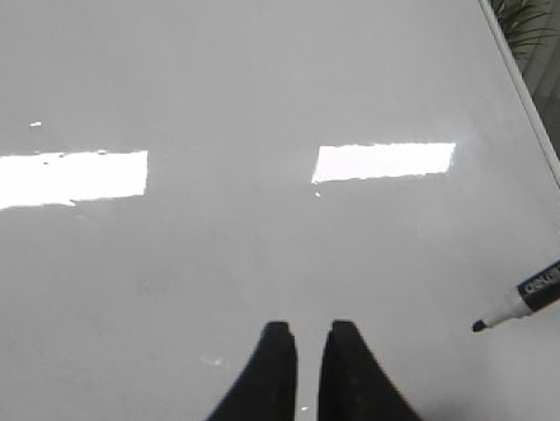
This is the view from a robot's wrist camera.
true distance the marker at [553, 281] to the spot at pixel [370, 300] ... 0.134m.
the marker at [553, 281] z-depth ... 0.271m.
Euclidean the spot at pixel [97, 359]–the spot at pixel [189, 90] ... 0.161m.
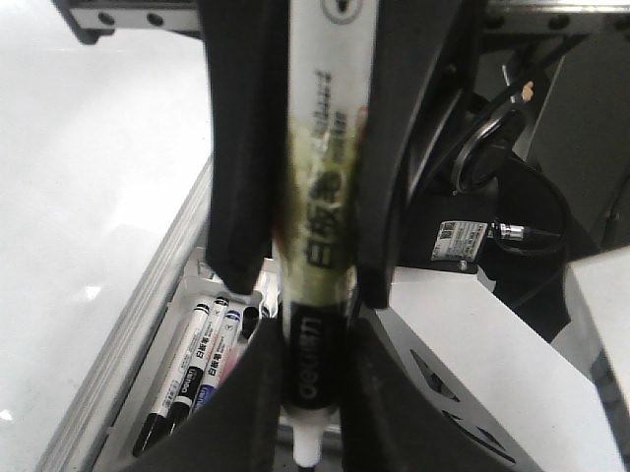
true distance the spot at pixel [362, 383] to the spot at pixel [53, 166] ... 0.259m.
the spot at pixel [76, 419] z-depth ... 0.224m.
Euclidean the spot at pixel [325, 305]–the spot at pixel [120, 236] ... 0.224m.
